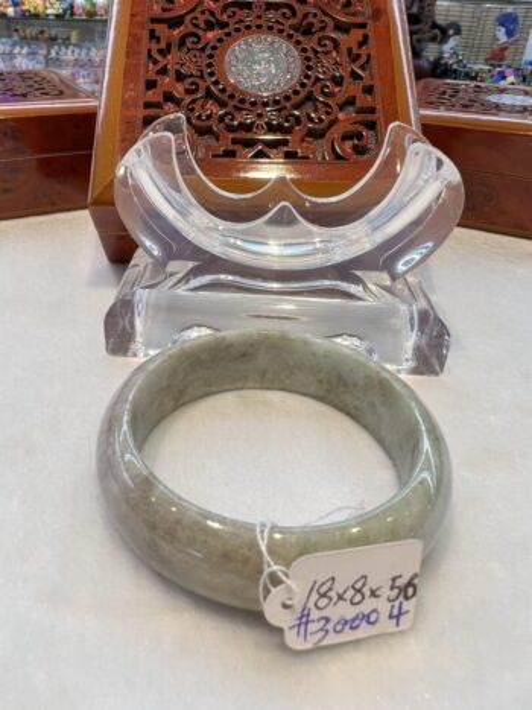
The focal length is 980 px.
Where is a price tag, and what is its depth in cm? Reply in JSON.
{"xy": [347, 595], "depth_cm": 18.4}
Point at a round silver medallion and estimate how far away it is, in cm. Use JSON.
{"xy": [262, 64], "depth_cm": 30.9}
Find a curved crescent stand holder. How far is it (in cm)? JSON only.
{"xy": [285, 251], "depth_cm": 28.0}
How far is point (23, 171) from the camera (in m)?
0.331
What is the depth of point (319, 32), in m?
0.317
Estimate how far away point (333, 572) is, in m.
0.183
